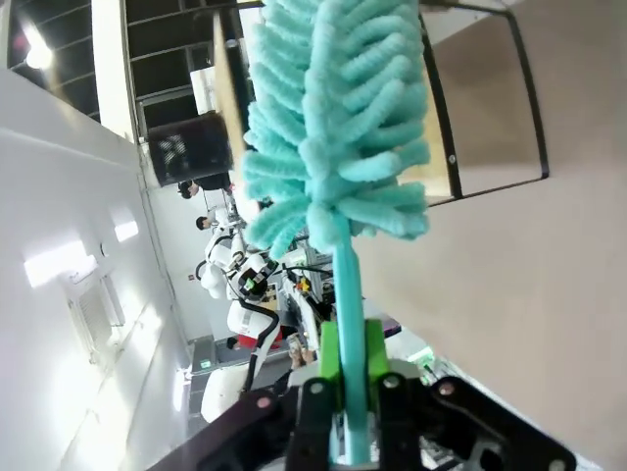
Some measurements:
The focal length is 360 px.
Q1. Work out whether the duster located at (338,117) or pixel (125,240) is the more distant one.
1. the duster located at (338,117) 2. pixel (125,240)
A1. 2

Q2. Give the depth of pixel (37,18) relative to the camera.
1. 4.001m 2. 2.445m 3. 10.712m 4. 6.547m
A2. 1

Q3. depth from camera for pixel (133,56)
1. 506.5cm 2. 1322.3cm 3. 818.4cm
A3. 1

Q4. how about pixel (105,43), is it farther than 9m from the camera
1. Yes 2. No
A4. 2

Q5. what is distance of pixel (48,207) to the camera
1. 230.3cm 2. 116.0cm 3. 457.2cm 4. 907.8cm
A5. 1

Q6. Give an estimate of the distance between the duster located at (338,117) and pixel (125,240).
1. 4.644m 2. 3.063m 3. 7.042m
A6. 1

